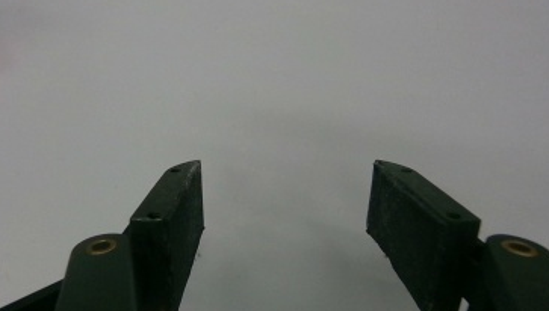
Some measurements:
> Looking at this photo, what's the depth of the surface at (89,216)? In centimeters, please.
Roughly 12.4 centimeters.
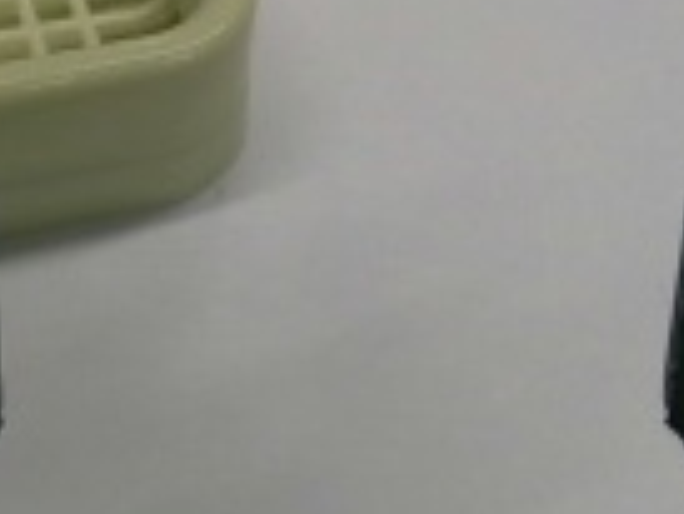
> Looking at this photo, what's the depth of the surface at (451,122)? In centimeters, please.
Roughly 19.9 centimeters.
